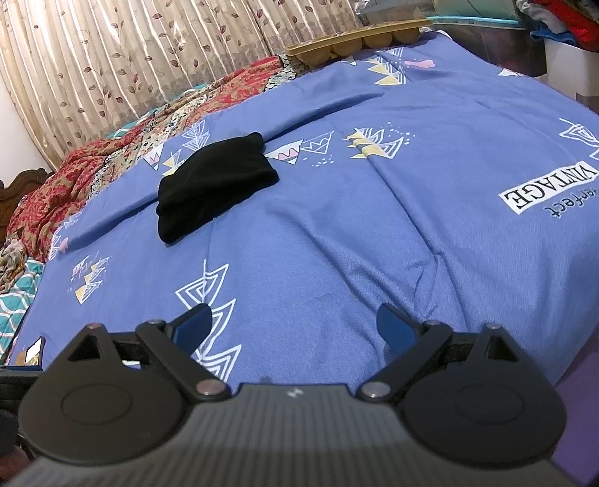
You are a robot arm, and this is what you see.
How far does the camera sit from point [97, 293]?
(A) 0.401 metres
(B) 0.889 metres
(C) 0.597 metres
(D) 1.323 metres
(A)

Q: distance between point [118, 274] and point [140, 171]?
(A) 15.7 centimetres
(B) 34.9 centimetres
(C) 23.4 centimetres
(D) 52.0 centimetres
(B)

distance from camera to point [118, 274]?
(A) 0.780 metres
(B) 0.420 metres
(B)

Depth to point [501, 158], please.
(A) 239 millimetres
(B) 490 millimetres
(A)

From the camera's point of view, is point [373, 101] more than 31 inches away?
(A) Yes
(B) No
(B)

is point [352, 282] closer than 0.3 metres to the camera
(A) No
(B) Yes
(B)

